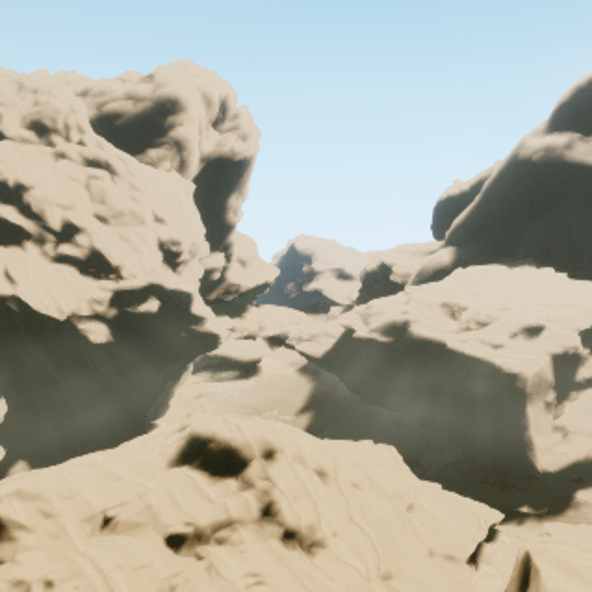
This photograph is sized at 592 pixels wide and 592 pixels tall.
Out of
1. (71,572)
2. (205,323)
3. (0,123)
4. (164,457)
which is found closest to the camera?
(71,572)

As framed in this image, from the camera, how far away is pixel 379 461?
3275 cm

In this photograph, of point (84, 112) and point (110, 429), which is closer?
point (110, 429)

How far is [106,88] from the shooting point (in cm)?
8668

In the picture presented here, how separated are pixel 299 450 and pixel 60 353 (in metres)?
37.6

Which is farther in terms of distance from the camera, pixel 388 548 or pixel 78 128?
pixel 78 128

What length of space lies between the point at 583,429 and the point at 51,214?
168ft

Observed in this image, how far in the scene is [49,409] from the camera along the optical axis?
174 feet

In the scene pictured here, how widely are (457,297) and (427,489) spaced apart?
29.1 meters

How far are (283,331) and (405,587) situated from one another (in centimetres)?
4487

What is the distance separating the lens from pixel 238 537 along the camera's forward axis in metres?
21.8

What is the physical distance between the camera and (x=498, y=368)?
47.1m

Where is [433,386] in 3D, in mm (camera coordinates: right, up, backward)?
(12873, -8469, -53028)

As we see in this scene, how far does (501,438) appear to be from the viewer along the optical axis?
44052mm

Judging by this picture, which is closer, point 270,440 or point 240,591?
point 240,591

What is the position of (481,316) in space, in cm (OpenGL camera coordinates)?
(1778, -202, -5393)

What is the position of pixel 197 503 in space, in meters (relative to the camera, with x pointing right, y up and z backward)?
(-3.30, -7.54, -22.28)

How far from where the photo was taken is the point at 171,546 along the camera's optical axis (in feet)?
68.9

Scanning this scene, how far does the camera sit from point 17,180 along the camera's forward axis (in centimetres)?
6225

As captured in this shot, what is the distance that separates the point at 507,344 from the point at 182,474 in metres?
34.9

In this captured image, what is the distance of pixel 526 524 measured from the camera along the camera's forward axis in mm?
39178

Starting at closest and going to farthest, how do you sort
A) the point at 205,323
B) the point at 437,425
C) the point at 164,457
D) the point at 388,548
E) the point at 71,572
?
the point at 71,572 → the point at 164,457 → the point at 388,548 → the point at 437,425 → the point at 205,323

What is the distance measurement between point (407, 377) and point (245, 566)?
37.2 meters
